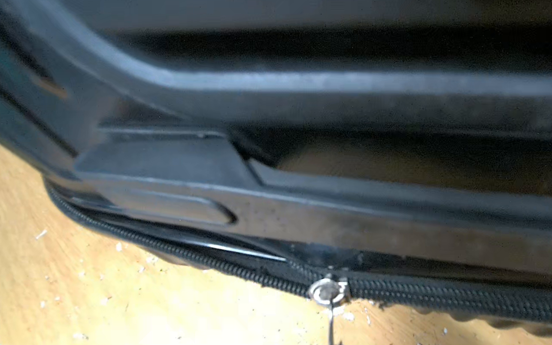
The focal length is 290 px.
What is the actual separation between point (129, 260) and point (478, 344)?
249 millimetres

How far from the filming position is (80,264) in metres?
0.243

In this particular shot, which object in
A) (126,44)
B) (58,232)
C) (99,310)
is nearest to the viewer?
(126,44)

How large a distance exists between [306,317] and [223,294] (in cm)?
6.1

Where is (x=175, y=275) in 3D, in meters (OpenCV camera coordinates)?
(-0.073, 0.072, 0.220)

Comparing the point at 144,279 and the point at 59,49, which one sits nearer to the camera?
the point at 59,49

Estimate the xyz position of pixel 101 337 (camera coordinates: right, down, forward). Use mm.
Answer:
(-117, 105, 205)

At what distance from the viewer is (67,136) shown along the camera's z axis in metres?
0.082

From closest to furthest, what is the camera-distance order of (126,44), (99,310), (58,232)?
(126,44), (99,310), (58,232)

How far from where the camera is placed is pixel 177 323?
0.199 metres

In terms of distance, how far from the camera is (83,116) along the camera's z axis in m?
0.074

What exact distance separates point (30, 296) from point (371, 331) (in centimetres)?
25.0

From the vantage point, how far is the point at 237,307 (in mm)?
196

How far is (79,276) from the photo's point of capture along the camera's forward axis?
0.237 m

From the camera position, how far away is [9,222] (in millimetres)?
283

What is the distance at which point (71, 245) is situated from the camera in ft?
0.836

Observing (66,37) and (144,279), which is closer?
(66,37)

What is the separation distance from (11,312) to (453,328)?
1.012ft

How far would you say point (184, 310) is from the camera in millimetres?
203

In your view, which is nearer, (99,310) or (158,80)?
(158,80)

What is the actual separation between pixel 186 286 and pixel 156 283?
0.95 inches

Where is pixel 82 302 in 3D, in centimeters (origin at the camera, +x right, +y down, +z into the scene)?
(-13.8, 8.9, 22.4)
